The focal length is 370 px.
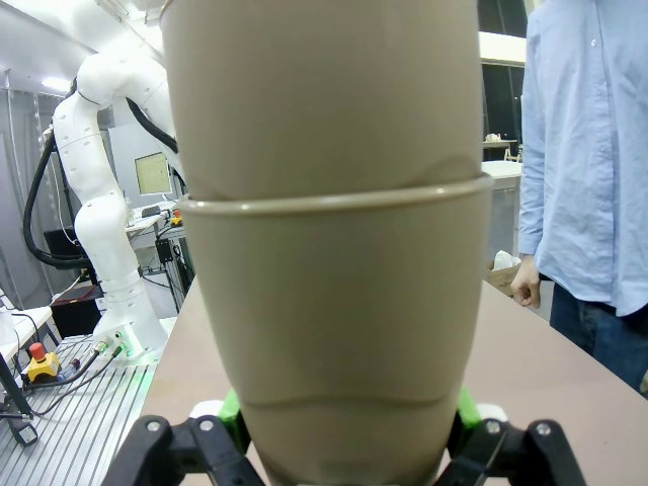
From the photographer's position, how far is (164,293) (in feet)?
8.277

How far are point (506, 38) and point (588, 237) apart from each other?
19.576 feet

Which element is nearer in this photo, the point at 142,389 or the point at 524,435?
the point at 524,435

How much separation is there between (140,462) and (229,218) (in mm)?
62

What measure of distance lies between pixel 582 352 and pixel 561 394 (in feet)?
0.246

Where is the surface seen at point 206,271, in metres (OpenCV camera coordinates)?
(-0.023, 0.004, 0.073)

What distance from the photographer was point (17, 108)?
3.056 meters

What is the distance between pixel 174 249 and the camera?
2308 millimetres

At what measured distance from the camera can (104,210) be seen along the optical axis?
710mm

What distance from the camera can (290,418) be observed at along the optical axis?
8.0 centimetres

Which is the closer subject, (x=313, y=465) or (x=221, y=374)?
(x=313, y=465)

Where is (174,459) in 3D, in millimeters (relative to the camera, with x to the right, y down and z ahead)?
(-39, 56, 84)

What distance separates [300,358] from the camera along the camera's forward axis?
71mm

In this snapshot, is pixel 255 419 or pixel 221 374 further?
pixel 221 374

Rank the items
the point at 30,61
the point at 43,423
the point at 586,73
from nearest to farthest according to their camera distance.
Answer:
the point at 586,73 < the point at 43,423 < the point at 30,61

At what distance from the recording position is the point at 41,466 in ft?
1.541

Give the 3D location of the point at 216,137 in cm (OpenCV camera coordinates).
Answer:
(-1.8, -2.0, 6.0)

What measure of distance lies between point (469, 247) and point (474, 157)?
0.056 feet

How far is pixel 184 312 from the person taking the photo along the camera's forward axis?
75.5 centimetres

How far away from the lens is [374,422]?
0.077 metres

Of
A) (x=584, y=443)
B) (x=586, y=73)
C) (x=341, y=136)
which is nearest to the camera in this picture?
(x=341, y=136)

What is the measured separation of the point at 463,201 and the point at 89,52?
14.737 ft
